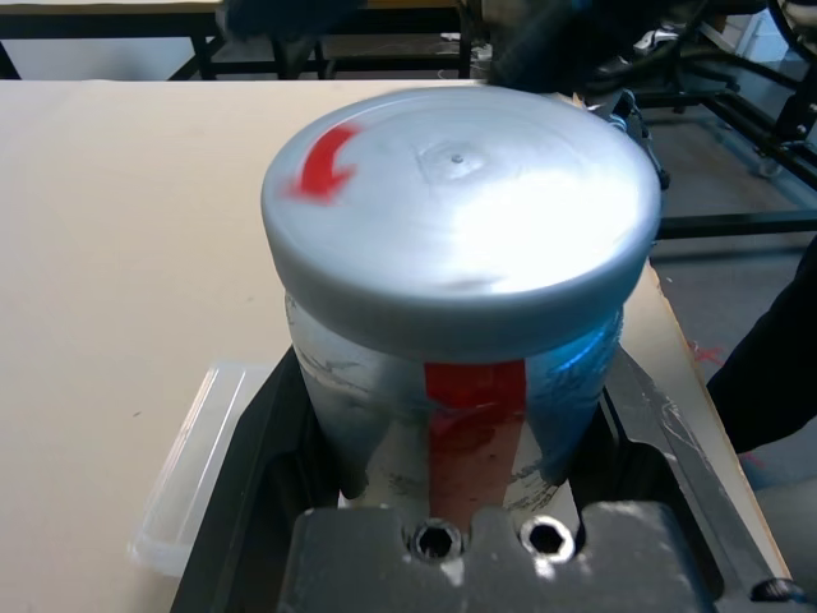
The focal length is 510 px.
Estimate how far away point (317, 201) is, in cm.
6.6
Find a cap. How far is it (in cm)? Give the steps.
Pixel: (469, 224)
Edges: (266, 224), (656, 224)
Size in pixels = 656 − 266 = 390 px
Actual size ≈ 5.0 cm
Distance from the camera = focal length × actual size / size in pixels = 510 × 5.0 / 390 = 6.5 cm
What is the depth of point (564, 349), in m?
0.06
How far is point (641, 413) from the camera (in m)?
0.08
